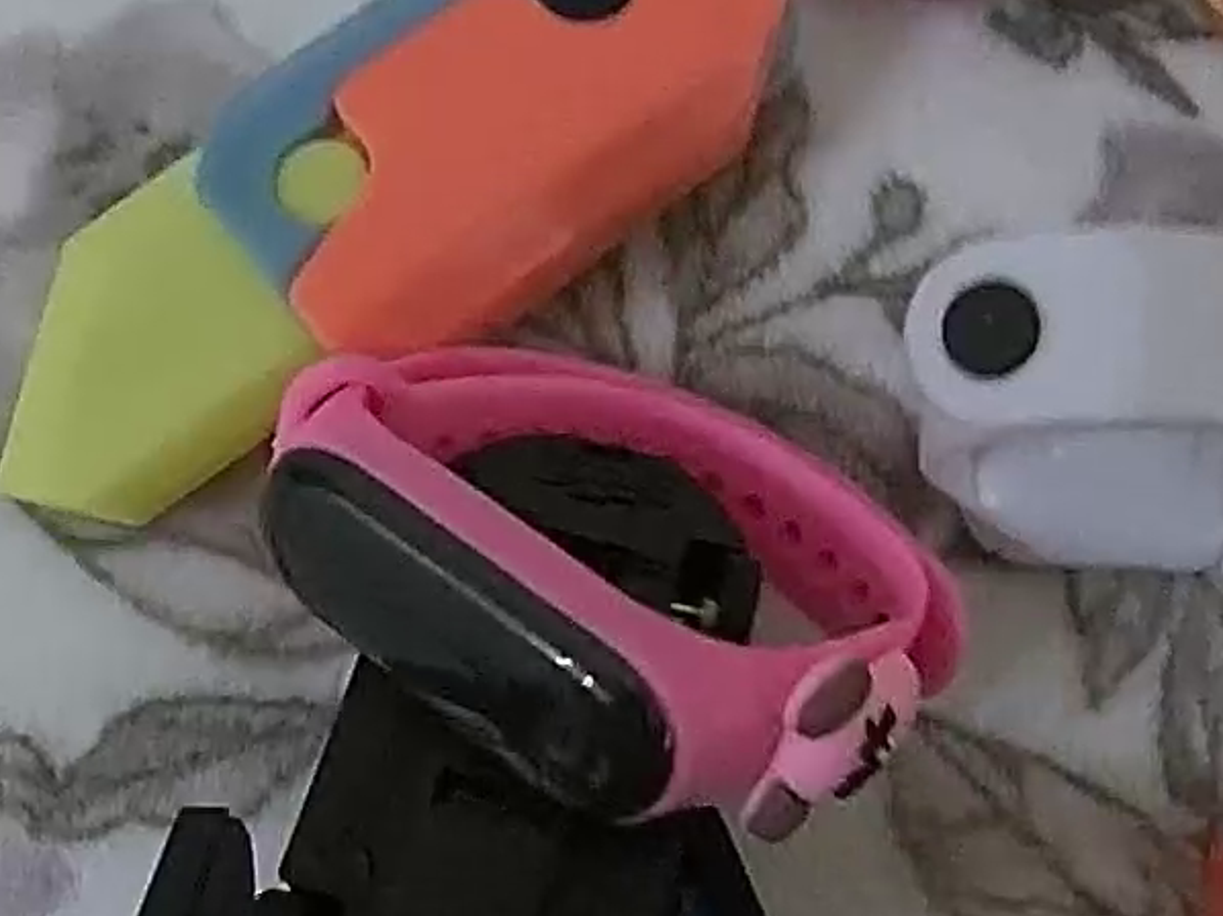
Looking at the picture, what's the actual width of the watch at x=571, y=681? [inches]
2.5
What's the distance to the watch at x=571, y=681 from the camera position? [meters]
0.099
